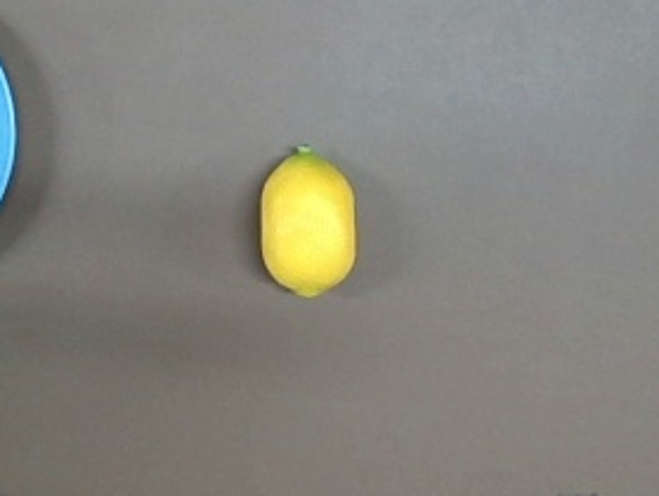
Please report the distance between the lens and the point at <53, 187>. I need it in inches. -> 23.4 inches.
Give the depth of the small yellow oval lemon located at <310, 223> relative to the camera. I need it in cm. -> 53.9 centimetres.
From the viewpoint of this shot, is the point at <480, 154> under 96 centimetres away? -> Yes.
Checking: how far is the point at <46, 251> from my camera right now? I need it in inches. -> 23.6 inches.
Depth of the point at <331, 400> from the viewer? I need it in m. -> 0.618 metres.
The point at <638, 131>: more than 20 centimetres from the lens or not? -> Yes.
